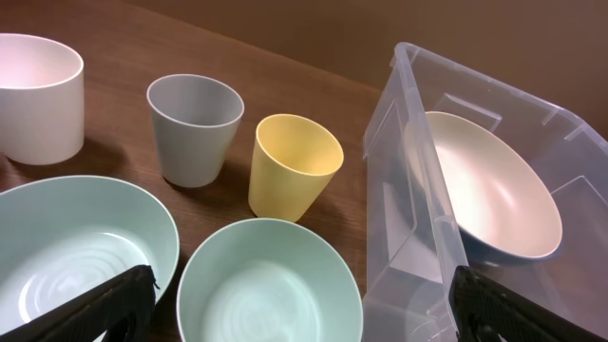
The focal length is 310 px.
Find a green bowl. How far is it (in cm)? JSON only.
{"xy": [267, 290], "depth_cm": 24.3}
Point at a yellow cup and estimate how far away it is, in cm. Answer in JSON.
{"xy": [298, 155], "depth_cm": 30.2}
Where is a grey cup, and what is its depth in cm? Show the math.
Position in the image: (197, 105)
Endpoints: (191, 75), (210, 182)
Size in the image = √((210 − 191)² + (182 − 75)²) = 109 px
Actual size ≈ 9.9 cm
Depth = focal length × actual size ÷ size in the image = 310 × 9.9 ÷ 109 = 28.2 cm
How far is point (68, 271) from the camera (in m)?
0.21
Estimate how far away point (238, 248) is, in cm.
23.4
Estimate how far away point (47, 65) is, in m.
0.25
